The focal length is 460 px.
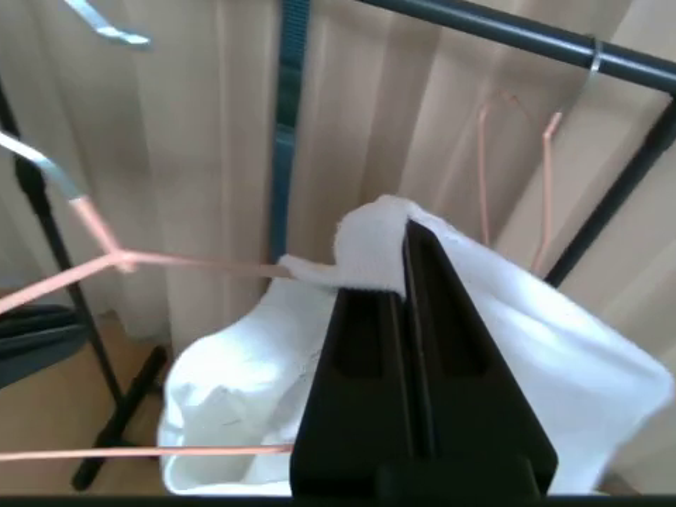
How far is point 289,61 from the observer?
25.57 inches

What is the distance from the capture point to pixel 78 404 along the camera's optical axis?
1.30 metres

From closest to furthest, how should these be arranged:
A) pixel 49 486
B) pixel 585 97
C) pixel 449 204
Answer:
pixel 585 97 → pixel 449 204 → pixel 49 486

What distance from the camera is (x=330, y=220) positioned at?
873mm

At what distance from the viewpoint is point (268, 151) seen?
0.78 metres

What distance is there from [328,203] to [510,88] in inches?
15.21

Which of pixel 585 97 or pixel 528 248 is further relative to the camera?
pixel 528 248

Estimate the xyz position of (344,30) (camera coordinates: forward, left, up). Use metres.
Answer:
(0.592, -0.009, 0.293)

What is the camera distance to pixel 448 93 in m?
0.60

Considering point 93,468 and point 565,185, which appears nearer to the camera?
point 565,185

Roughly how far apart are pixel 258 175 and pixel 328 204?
139mm

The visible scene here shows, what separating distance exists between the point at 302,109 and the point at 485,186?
30.5 cm

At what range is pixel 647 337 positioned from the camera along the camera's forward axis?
2.659 feet

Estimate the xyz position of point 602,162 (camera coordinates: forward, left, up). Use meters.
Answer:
(0.604, -0.364, 0.125)

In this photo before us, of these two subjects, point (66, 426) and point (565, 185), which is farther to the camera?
point (66, 426)

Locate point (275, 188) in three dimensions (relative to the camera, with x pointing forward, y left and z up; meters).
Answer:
(0.832, 0.113, 0.119)

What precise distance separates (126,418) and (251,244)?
28.13 inches

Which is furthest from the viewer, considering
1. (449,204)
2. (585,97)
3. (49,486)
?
(49,486)

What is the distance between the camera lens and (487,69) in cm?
56.2

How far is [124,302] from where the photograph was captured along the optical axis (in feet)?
4.19

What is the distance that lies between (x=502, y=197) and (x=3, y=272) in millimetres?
1336

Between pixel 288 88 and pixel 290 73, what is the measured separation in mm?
25

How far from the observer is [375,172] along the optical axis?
0.76m
